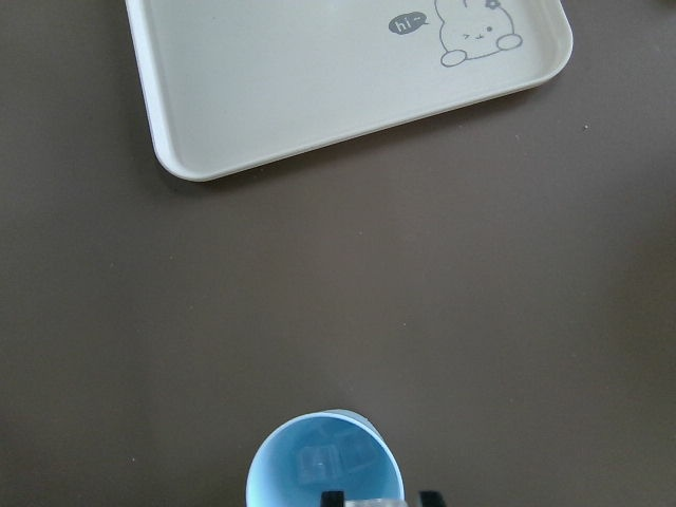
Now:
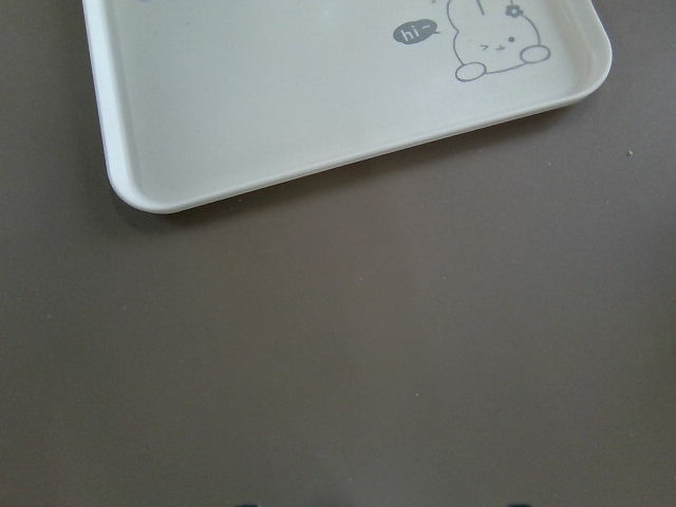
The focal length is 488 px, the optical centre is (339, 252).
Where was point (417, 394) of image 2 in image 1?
[405, 323]
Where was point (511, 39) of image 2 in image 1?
[489, 29]
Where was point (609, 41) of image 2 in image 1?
[571, 29]
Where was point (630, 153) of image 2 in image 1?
[585, 127]
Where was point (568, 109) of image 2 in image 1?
[535, 89]
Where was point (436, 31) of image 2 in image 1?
[425, 22]
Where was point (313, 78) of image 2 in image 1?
[321, 65]
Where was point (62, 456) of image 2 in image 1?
[129, 372]
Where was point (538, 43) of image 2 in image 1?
[512, 32]
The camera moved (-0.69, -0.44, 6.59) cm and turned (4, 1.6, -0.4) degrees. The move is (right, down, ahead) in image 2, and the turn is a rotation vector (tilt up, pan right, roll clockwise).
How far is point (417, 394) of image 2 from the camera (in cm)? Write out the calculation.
Same point in image 1: (405, 323)
Lens distortion: small
With the camera's turn undone = (405, 323) rotated by (-4, -1.6, 0.4) degrees = (391, 358)
Parallax in y = 358 - 394 = -36 px
Pixels from centre = 358 - 252 = 106 px
Depth = (focal length · move down - pixels from centre · move ahead) / parallax = (488 · (-0.44) - 106 · 6.59) / (-36) = (-214.72 - 698.54) / (-36) = -913.26 / (-36) = 25.4 cm
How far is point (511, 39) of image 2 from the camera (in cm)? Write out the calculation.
Same point in image 1: (489, 29)
Lens distortion: small
With the camera's turn undone = (489, 29) rotated by (-4, -1.6, 0.4) degrees = (472, 72)
Parallax in x = 472 - 511 = -39 px
Pixels from centre = 472 - 339 = 133 px
Depth = (focal length · move right - pixels from centre · move ahead) / parallax = (488 · (-0.69) - 133 · 6.59) / (-39) = (-336.72 - 876.47) / (-39) = -1213.19 / (-39) = 31.1 cm
